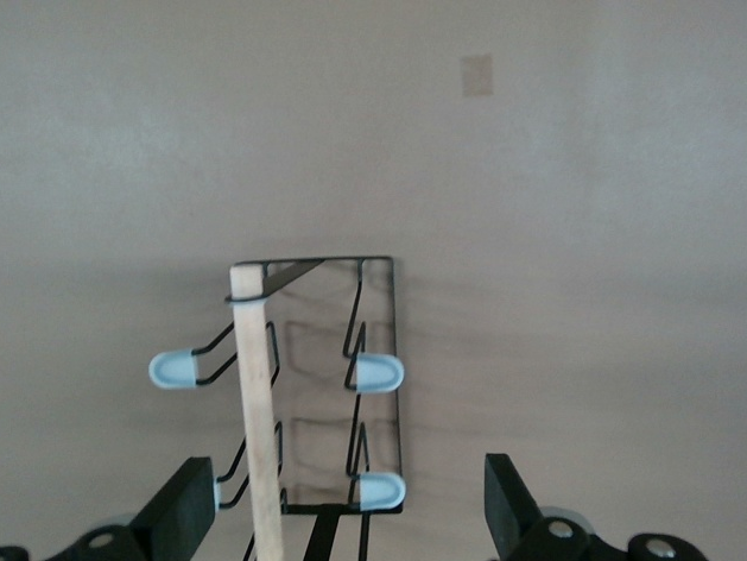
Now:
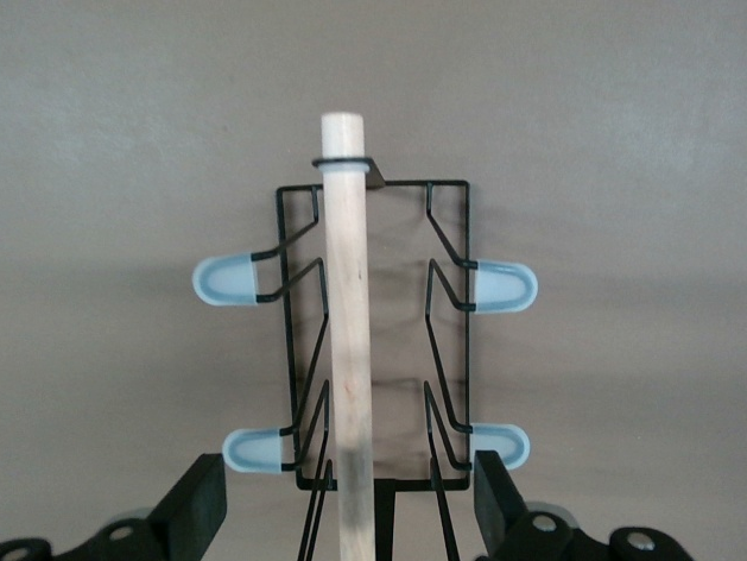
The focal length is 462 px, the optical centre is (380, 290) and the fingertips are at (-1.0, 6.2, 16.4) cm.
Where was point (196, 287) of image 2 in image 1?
[152, 372]
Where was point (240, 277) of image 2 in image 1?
[184, 366]
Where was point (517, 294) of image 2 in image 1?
[387, 378]
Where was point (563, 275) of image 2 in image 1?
[474, 332]
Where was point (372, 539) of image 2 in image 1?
[280, 560]
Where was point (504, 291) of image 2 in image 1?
[378, 376]
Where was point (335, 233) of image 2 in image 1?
[242, 346]
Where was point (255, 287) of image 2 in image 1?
[195, 373]
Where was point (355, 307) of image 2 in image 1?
[258, 397]
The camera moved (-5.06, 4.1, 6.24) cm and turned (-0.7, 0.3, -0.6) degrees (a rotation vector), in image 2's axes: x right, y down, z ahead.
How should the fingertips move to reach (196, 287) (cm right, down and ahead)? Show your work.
In image 1: (152, 372)
Lens distortion: small
With the camera's turn undone = (152, 372) rotated by (0.7, -0.3, 0.6) degrees = (149, 364)
Parallax in y = 364 − 287 = 77 px
Pixels from centre = 364 − 290 = 74 px
Depth = (focal length × move down − pixels from centre × move ahead) / parallax = (462 × 4.1 − 74 × 6.24) / 77 = (1894.2 − 461.76) / 77 = 1432.44 / 77 = 18.6 cm
Right of the camera = (x − centre x) × depth / focal length = (196 − 380) × 18.6 / 462 = -7.4 cm
Down from the camera = (y − centre y) × depth / focal length = (287 − 290) × 18.6 / 462 = -0.1 cm
From the fingertips = (right, down, depth) − fingertips = (-7.4, -0.1, 18.6) − (-1.0, 6.2, 16.4) = (-6.4, -6.3, 2.2) cm
Would closing now pinch that exact spot? no
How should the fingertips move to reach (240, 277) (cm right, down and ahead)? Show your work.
In image 1: (184, 366)
Lens distortion: small
With the camera's turn undone = (184, 366) rotated by (0.7, -0.3, 0.6) degrees = (181, 358)
Parallax in y = 358 − 277 = 81 px
Pixels from centre = 358 − 290 = 68 px
Depth = (focal length × move down − pixels from centre × move ahead) / parallax = (462 × 4.1 − 68 × 6.24) / 81 = (1894.2 − 424.32) / 81 = 1469.88 / 81 = 18.1 cm
Right of the camera = (x − centre x) × depth / focal length = (240 − 380) × 18.1 / 462 = -5.5 cm
Down from the camera = (y − centre y) × depth / focal length = (277 − 290) × 18.1 / 462 = -0.5 cm
From the fingertips = (right, down, depth) − fingertips = (-5.5, -0.5, 18.1) − (-1.0, 6.2, 16.4) = (-4.5, -6.7, 1.7) cm
Would closing now pinch that exact spot? no
